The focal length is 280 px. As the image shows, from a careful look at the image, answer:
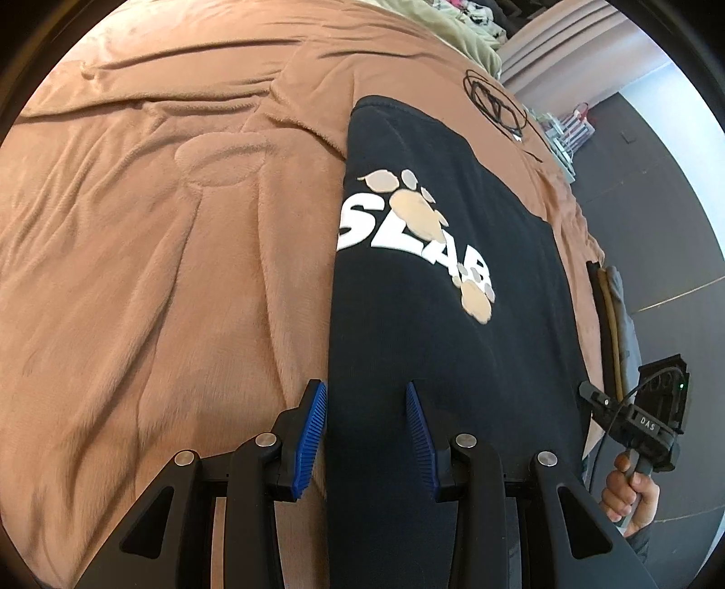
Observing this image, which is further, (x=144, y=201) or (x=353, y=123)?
(x=353, y=123)

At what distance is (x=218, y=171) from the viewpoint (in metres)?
0.119

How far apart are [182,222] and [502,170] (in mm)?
396

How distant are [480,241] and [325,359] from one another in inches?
5.68

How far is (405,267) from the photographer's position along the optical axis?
13.0 cm

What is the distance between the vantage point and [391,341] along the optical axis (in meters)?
0.119

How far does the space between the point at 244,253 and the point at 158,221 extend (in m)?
0.046

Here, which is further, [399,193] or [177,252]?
[399,193]

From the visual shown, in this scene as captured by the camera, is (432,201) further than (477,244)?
No

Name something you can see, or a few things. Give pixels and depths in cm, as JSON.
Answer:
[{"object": "black garment", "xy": [431, 317], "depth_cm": 12.8}, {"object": "brown blanket", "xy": [159, 272], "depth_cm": 9.1}]

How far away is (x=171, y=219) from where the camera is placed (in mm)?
100

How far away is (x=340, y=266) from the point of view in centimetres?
12.8

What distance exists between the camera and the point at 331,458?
10.3cm

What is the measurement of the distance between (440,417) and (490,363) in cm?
8.0

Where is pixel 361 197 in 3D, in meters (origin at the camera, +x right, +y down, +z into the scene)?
(-0.001, -0.060, 0.138)

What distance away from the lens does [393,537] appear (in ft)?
0.310

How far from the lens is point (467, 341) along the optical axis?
13.8cm

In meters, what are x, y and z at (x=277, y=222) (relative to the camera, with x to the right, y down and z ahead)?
(-0.042, -0.044, 0.127)
